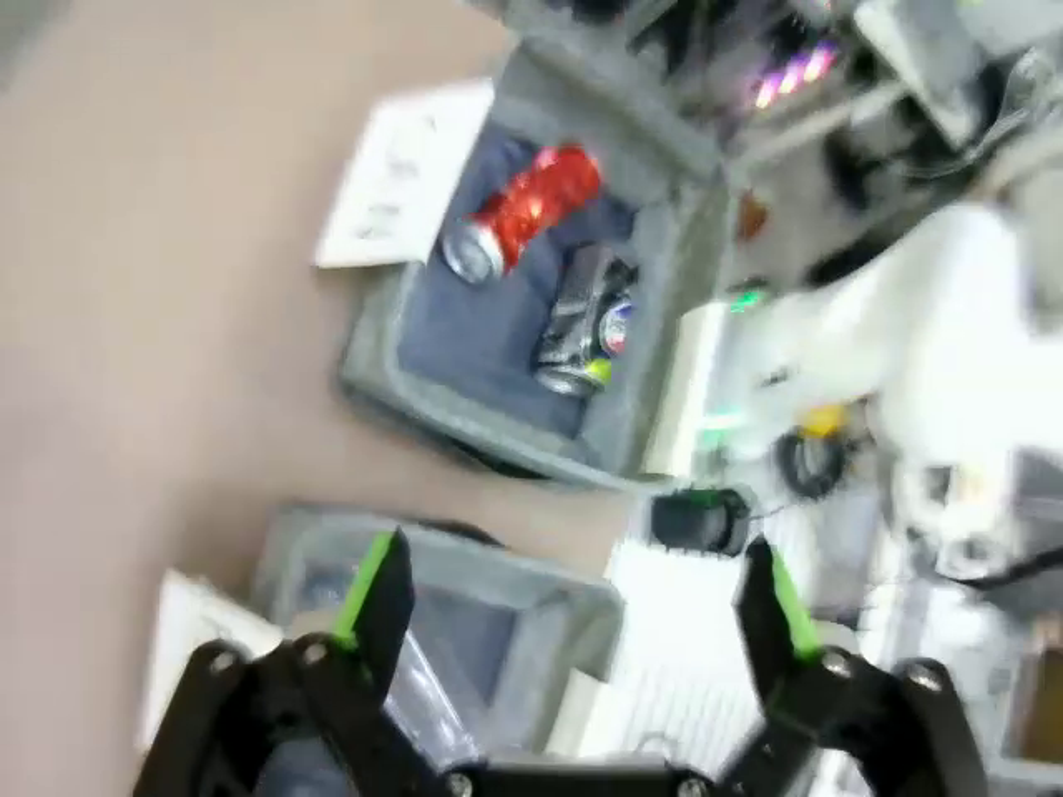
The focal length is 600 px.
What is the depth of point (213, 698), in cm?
7.8
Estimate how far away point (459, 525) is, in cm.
42.0
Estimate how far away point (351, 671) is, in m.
0.092
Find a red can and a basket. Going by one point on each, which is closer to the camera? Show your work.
Red can: at (519, 208), depth ≈ 40.5 cm
Basket: at (480, 442), depth ≈ 33.0 cm
Depths: 33.0 < 40.5
Closer: basket
